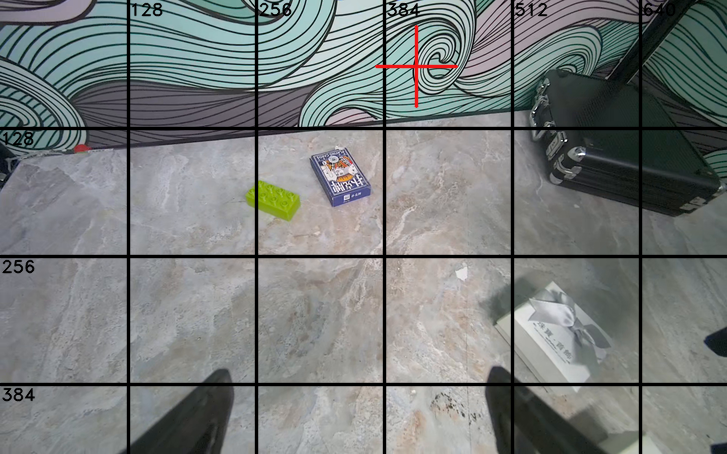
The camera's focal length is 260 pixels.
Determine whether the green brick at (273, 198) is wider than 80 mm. No
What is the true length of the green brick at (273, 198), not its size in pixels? 68 mm
